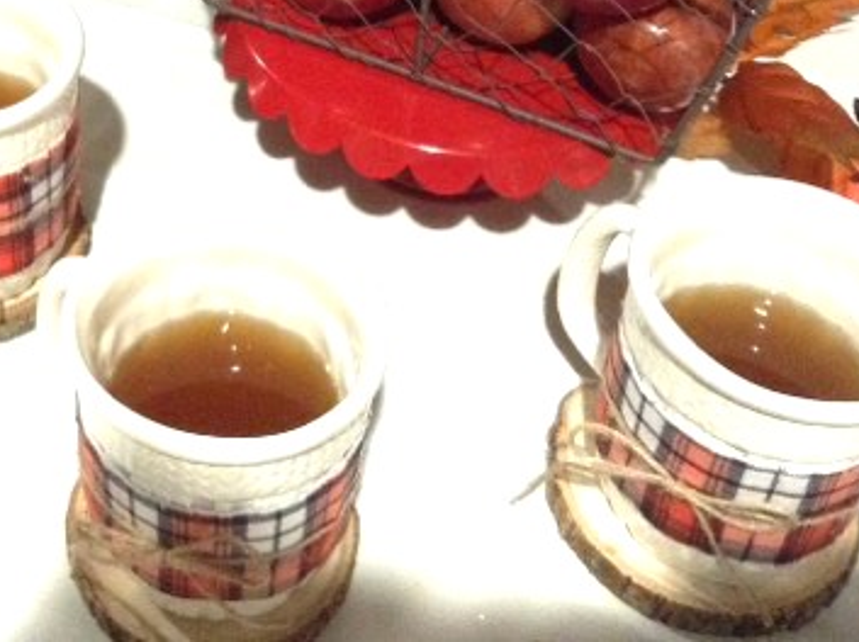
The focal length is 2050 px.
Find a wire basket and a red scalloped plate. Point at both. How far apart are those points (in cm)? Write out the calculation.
Wire basket: at (417, 23), depth ≈ 83.8 cm
Red scalloped plate: at (410, 105), depth ≈ 80.0 cm
Offset across the image ≈ 3.4 cm
Depth offset = 83.8 - 80.0 = 3.8 cm
Straight-line distance = √(offset across the image² + depth offset²) = √(3.4² + 3.8²) = 5.1 cm
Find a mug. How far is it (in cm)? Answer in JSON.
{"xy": [750, 419], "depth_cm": 62.8}
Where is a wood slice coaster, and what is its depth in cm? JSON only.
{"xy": [685, 567], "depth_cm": 68.0}
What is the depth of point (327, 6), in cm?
83.0
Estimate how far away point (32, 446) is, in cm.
73.6
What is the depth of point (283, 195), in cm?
84.3
